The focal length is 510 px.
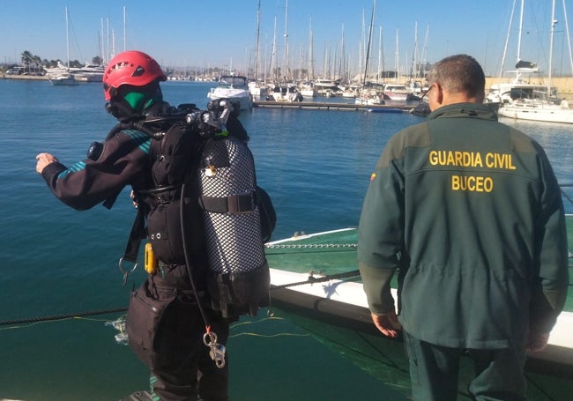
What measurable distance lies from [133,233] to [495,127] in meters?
1.83

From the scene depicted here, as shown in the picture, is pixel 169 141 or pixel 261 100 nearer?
pixel 169 141

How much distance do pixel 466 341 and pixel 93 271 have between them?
24.4 feet

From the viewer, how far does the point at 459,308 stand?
2.11m

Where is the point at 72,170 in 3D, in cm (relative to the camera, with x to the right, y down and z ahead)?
(-101, -14, 239)

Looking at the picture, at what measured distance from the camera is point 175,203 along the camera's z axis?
2396 mm

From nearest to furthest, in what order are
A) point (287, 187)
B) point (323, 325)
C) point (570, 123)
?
point (323, 325) < point (287, 187) < point (570, 123)

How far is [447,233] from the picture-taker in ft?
6.93

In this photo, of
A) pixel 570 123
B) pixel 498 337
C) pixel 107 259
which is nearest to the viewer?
pixel 498 337

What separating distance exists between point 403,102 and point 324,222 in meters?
56.4

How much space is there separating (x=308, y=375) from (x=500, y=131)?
3912 mm

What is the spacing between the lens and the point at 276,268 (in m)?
4.70

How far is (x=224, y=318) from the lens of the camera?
2668 millimetres

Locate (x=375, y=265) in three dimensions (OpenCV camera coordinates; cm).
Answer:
(39, 29, 222)

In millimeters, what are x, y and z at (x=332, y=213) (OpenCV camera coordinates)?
(1200, 343, 13164)

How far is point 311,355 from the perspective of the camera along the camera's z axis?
18.8 feet

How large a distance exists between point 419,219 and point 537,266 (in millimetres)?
547

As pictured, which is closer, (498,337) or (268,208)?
(498,337)

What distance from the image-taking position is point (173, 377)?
2.55 m

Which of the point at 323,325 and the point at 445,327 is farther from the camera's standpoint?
the point at 323,325

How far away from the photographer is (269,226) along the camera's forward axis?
2.73m

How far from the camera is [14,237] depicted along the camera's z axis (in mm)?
10016
